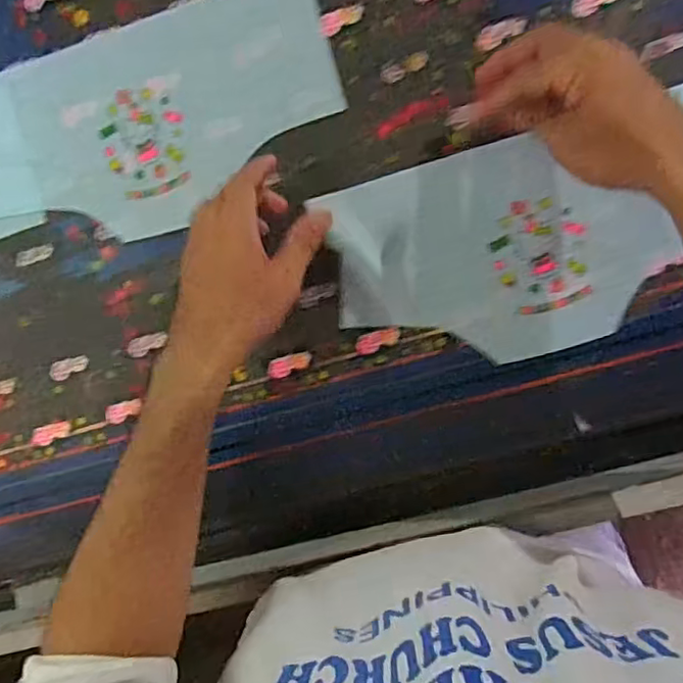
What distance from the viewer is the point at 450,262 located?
51.6 cm

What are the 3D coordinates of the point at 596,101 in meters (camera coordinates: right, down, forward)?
(0.154, -0.145, 0.405)

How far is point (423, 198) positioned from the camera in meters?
0.507

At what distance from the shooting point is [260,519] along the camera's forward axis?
1.705 ft

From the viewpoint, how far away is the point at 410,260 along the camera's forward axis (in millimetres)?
515

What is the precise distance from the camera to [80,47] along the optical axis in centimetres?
52.9

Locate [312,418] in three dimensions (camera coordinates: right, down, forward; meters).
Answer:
(-0.026, 0.067, 0.535)

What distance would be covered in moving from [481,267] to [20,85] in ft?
1.383

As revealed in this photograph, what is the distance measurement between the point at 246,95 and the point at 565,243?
0.282 m

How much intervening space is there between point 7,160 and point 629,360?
54.3 centimetres

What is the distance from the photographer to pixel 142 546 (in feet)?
1.307

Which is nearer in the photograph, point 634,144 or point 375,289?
point 634,144

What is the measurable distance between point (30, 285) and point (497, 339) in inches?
15.98

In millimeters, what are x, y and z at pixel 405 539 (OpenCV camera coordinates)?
(51, 164, 513)

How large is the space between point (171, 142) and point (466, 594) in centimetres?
41.3

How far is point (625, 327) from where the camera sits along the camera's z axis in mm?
507

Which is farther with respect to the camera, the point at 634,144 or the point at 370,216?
the point at 370,216

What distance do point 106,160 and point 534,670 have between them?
1.585 feet

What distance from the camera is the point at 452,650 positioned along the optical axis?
0.310 metres

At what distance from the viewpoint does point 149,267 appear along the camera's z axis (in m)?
0.528

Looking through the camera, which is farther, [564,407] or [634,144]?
[564,407]
